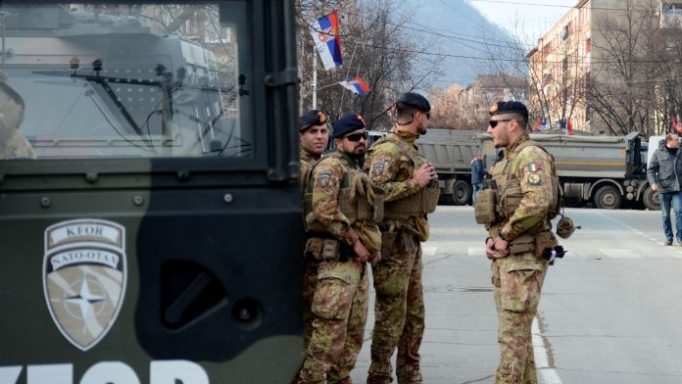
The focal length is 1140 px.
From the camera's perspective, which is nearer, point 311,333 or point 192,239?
point 192,239

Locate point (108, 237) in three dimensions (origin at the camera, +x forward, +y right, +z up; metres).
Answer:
(3.99, -0.82, -0.16)

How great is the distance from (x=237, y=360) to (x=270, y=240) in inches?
17.8

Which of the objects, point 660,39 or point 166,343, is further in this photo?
point 660,39

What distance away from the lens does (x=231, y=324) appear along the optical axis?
4.13 m

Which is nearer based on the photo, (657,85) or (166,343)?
(166,343)

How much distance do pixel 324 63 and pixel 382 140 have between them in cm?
1989

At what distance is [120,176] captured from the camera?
4026 mm

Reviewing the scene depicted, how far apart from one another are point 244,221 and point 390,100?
1903 inches

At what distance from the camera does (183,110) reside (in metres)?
4.22

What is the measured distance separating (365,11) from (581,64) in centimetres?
3187

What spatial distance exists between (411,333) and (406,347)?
0.10 m

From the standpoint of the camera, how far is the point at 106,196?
13.2ft

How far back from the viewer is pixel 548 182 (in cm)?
623

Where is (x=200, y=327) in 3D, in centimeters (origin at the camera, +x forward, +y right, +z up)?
(412, -51, -49)

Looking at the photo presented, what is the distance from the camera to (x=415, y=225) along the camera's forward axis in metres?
7.31

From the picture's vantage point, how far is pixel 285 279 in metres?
4.15

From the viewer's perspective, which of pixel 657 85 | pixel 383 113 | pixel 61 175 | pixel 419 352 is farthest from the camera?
pixel 657 85

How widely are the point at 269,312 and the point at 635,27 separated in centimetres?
6938

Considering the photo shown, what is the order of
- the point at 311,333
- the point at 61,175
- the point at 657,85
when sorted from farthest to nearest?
the point at 657,85 > the point at 311,333 > the point at 61,175

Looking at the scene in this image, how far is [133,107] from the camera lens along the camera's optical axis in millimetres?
4178

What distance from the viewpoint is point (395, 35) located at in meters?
50.5

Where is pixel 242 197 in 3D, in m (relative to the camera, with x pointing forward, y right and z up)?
(4.12, -0.36, -0.02)
